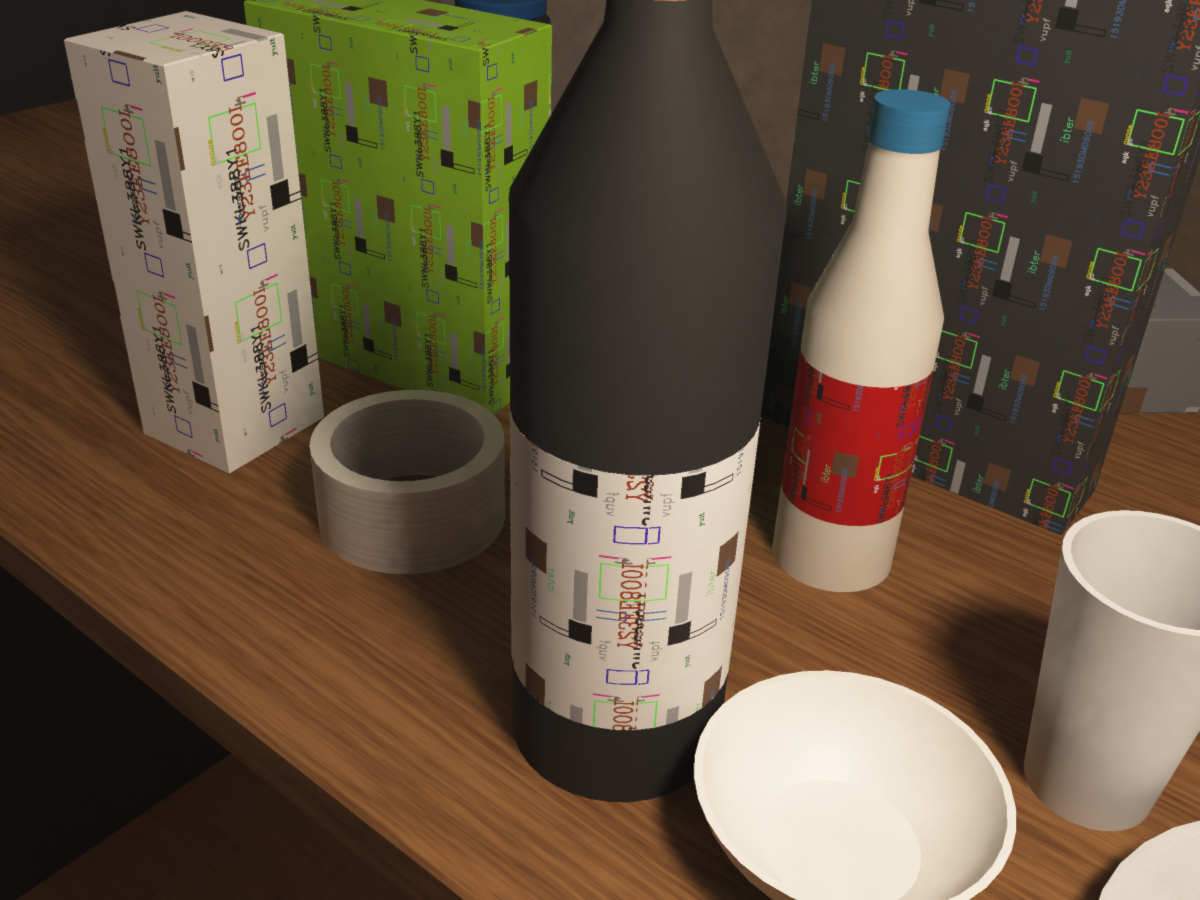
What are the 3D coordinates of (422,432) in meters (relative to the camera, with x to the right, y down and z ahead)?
(-0.095, -0.009, 0.640)

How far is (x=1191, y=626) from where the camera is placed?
0.46 m

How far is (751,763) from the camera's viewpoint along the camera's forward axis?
1.541ft

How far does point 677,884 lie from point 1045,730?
0.15 metres

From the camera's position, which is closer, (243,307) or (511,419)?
(511,419)

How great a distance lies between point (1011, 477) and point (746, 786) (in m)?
0.26

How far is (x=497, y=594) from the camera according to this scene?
57.3cm

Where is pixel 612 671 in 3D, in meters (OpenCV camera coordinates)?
(0.005, 0.080, 0.432)

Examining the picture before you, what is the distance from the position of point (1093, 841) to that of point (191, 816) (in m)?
1.42

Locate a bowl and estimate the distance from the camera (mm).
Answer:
(852,791), 473 mm

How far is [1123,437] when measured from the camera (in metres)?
0.71

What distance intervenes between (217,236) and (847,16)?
0.33 metres

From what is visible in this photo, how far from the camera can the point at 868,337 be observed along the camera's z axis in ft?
1.67

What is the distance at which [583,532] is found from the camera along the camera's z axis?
1.319ft

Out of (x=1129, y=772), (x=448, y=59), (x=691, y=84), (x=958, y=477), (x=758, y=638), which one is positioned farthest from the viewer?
(x=958, y=477)

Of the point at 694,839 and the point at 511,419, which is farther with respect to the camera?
the point at 694,839

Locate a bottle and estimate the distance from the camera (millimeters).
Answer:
(866, 362), 515 millimeters

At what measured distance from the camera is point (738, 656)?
1.779 ft

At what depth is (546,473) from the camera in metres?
0.40
